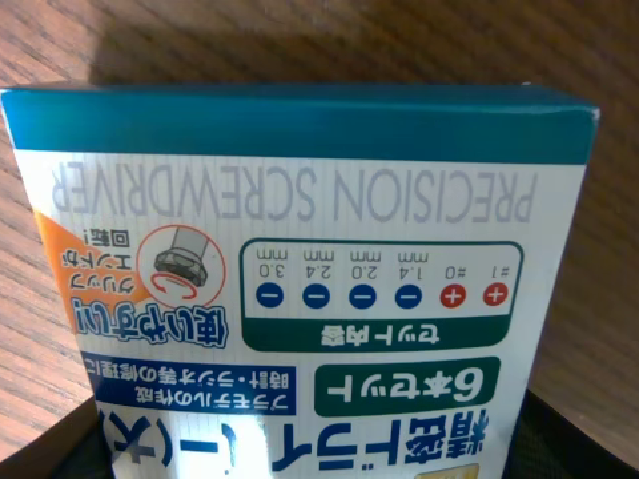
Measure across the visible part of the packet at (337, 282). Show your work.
Real size ≈ 7.0 cm
Endpoints: (57, 282), (554, 282)
Size in pixels = 554 - 57 = 497 px
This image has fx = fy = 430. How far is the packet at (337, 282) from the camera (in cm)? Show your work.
Distance = focal length · real size / size in pixels = 430 · 7.0 / 497 = 6.1 cm
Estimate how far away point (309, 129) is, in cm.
5.2
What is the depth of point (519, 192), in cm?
5.5
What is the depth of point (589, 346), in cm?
9.1
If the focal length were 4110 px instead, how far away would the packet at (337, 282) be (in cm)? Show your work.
Distance = focal length · real size / size in pixels = 4110 · 7.0 / 497 = 57.9 cm
